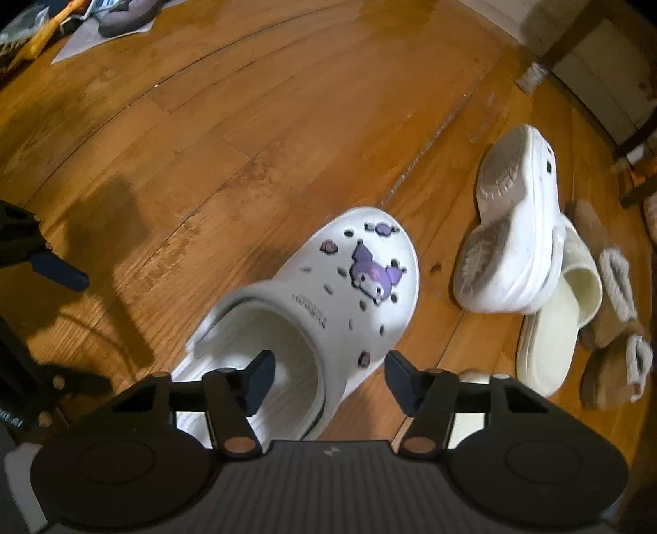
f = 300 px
In this image, the depth of the point at x=231, y=54 is roughly 35 cm.
The point at x=124, y=419 is at a depth of 6 cm.
The photo places the point at x=182, y=192 at a depth of 28 cm.
Of the two, the point at x=414, y=154 and the point at x=443, y=90, the farther is the point at x=443, y=90.
Going straight from the point at x=182, y=192 to the point at x=466, y=176 covers 36 cm.
Relative to the camera, the point at x=466, y=176 sits at a depth of 38 cm.
The point at x=129, y=359 has a depth from the camera of 23 cm.
A straight line from the point at x=231, y=54 to the point at x=414, y=154 would be 31 cm long.
